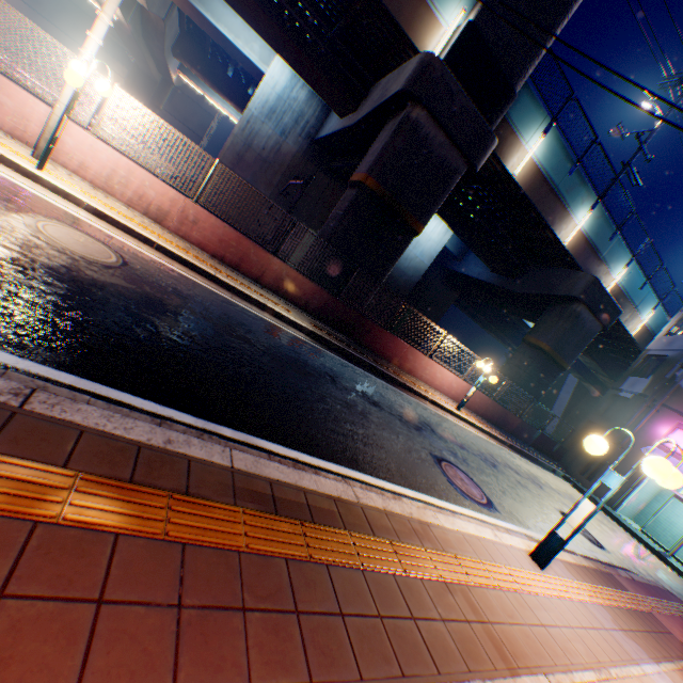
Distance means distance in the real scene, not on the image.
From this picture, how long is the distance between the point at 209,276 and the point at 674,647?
10858mm

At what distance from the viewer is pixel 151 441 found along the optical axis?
2.41 metres

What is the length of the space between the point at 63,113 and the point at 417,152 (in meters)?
10.1

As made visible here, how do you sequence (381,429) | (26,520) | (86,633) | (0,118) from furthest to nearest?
(0,118) → (381,429) → (26,520) → (86,633)

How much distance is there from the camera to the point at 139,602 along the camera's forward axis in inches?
60.7

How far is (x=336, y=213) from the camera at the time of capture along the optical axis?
1282 cm

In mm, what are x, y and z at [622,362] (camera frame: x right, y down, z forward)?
(23584, 1745, 28641)

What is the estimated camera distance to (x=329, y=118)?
18750 mm

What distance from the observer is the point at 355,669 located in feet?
6.19

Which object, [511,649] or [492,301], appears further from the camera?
[492,301]

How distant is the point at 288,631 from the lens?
1.84 meters

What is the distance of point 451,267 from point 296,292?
1904cm

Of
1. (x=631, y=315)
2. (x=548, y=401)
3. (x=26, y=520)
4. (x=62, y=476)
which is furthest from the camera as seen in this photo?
(x=548, y=401)

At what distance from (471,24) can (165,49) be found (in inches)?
869

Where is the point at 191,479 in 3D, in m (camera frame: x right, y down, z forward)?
(-1.03, 0.95, 2.34)

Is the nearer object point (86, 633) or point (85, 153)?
point (86, 633)

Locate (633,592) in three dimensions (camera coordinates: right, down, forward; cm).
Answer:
(560, 482, 655)

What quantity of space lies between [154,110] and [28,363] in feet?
135

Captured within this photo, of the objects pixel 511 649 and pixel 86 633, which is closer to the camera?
pixel 86 633

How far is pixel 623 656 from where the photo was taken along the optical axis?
3994 mm

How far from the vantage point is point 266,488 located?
2727 mm

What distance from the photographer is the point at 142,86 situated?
31812 mm

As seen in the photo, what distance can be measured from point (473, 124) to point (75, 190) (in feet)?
41.0
